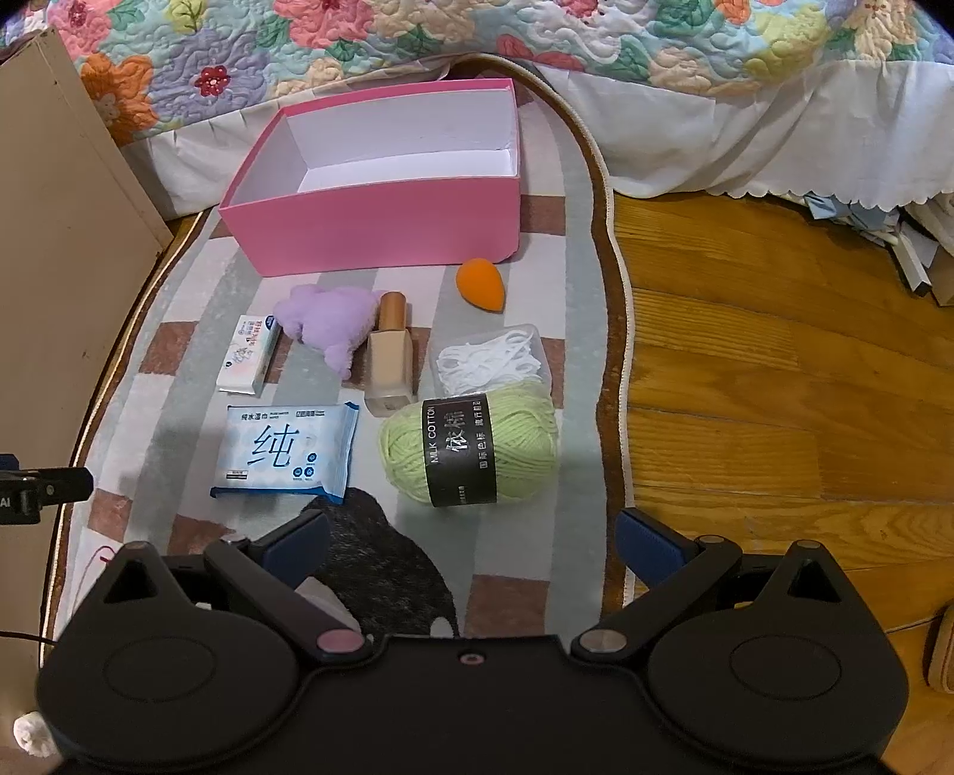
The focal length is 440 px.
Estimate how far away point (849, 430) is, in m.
0.330
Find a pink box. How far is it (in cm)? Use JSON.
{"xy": [335, 163], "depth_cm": 49.8}
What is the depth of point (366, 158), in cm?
49.4
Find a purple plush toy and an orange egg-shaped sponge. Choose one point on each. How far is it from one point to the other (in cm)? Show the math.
Purple plush toy: at (333, 321), depth ≈ 35.1 cm
Orange egg-shaped sponge: at (478, 278), depth ≈ 37.1 cm
Offset in the image plane ≈ 12.7 cm
Depth offset = 37.1 - 35.1 = 2.0 cm
Straight-line distance = √(offset in the image plane² + depth offset²) = √(12.7² + 2.0²) = 12.9 cm
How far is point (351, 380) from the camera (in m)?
0.368
